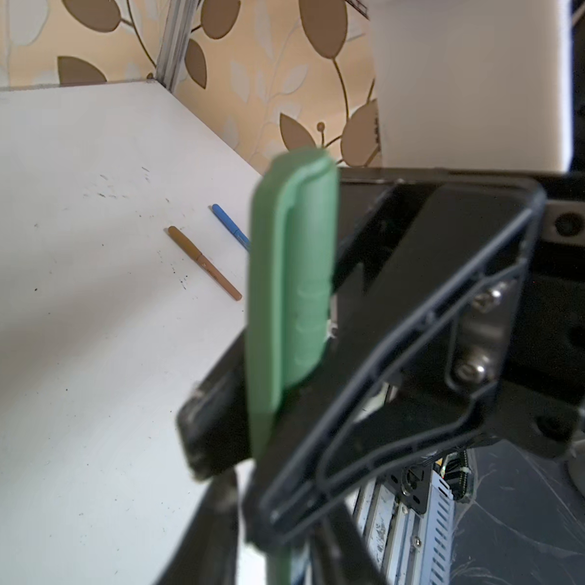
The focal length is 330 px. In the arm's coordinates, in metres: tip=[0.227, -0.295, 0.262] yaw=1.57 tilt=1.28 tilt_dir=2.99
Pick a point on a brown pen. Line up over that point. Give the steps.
Brown pen: pixel (205, 263)
Where the gripper would land: (127, 578)
Gap right in the picture ~ 0.007 m
Gap up in the picture ~ 0.322 m
Picture right, in the arm's axes = (cos(yaw), sin(yaw)) = (cos(1.57), sin(1.57)) = (0.001, 1.000)
Picture up, in the arm's axes = (-sin(yaw), cos(yaw)) = (-1.000, 0.001)
Move = gap right * picture right + gap up * picture up = 0.007 * (0.001, 1.000) + 0.322 * (-1.000, 0.001) = (-0.322, 0.007) m
Target = tip + move = (0.227, -0.295) + (-0.322, 0.007) = (-0.095, -0.288) m
Distance to move = sqrt((-0.322)**2 + 0.007**2) = 0.322 m
Lined up already (within 0.02 m)? 0.322 >= 0.02, so no
